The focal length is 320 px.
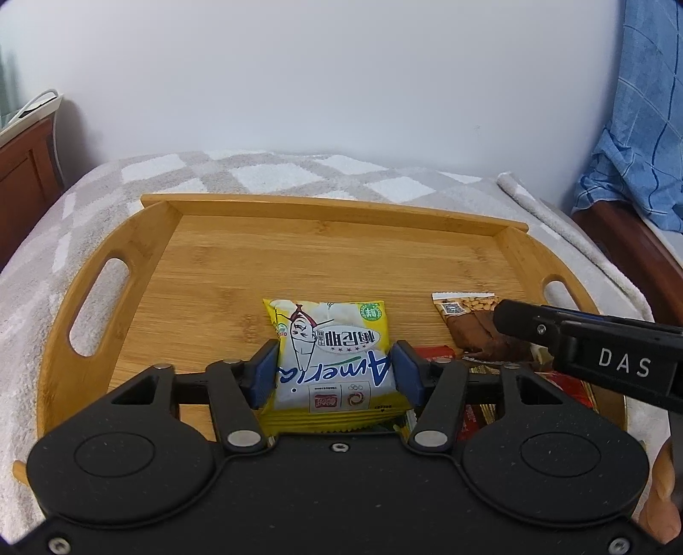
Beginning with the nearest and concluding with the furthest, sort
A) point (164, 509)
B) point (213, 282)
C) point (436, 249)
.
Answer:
point (164, 509)
point (213, 282)
point (436, 249)

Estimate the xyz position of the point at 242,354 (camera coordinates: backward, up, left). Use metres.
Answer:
(-0.171, -0.049, 0.055)

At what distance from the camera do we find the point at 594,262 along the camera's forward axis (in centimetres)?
32.5

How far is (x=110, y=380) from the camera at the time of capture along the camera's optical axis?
14.1 centimetres

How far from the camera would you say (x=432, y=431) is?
62mm

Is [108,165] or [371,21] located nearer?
[371,21]

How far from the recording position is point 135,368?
15.1cm

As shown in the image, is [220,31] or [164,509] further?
[220,31]

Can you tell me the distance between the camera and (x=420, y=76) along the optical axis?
391 millimetres

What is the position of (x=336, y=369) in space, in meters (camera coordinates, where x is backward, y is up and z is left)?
(-0.152, -0.049, 0.002)

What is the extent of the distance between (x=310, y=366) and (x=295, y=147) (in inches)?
15.33

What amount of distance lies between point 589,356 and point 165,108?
53.8cm

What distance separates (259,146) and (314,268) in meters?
0.31

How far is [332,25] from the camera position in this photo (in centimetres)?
33.4

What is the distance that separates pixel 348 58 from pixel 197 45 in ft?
0.70

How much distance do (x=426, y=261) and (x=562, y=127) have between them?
1.498 feet

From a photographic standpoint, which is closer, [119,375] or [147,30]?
[119,375]

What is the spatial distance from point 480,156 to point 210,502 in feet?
1.85

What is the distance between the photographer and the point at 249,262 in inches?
8.82

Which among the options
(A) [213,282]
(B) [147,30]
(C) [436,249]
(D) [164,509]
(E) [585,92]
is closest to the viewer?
(D) [164,509]

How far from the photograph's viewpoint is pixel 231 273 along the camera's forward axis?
0.707 feet

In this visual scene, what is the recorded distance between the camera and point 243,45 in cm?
34.1

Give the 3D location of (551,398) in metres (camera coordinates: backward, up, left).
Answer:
(-0.070, -0.037, -0.060)
